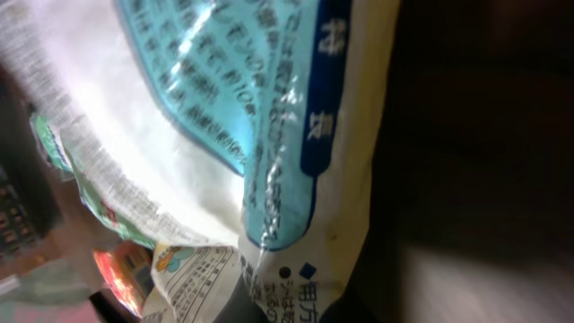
The depth of the spot at [419, 152] is 0.075 metres.
The distance between the lens and the spot at [423, 142] is 0.074 metres.
Behind the spot at [334, 304], at a greater camera distance, sits the spot at [24, 187], by 0.416 metres.
In camera coordinates, the spot at [443, 51] has a depth of 0.064 metres.
The distance between the lens and the spot at [551, 292] is 0.068 metres.
Looking through the camera, the spot at [538, 304] is about 0.070 metres away.
